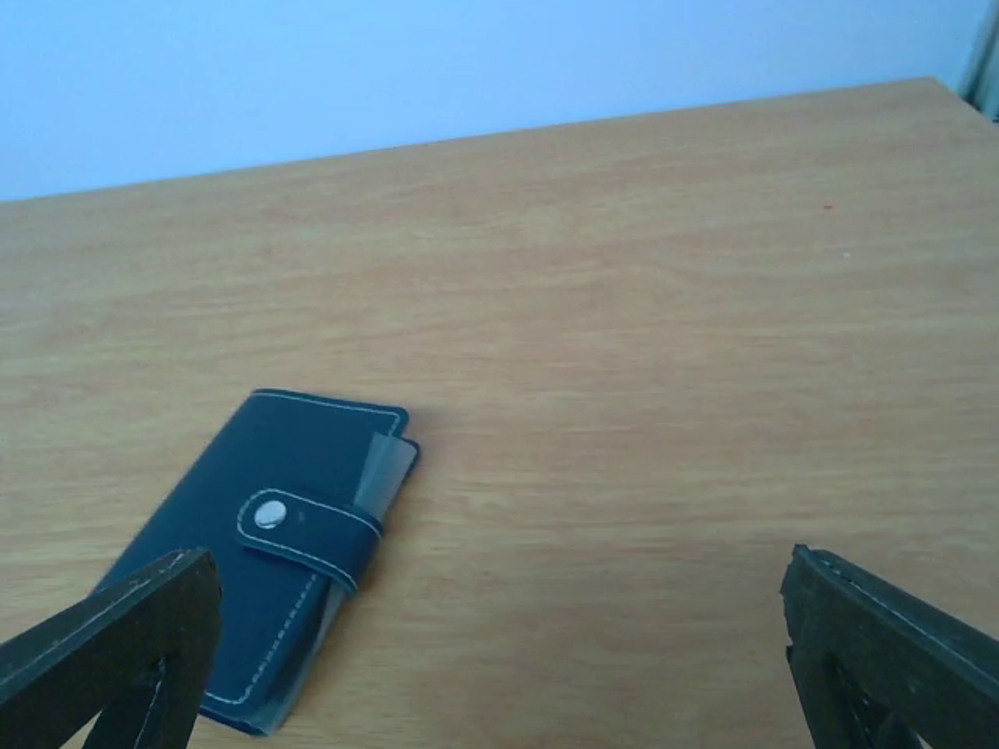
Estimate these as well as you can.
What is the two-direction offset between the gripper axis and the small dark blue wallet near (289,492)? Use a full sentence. The gripper should go 67 millimeters to the left and 48 millimeters down.
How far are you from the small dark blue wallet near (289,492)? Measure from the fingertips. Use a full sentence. From the fingertips, the distance to the small dark blue wallet near (289,492) comes to 119 millimeters.
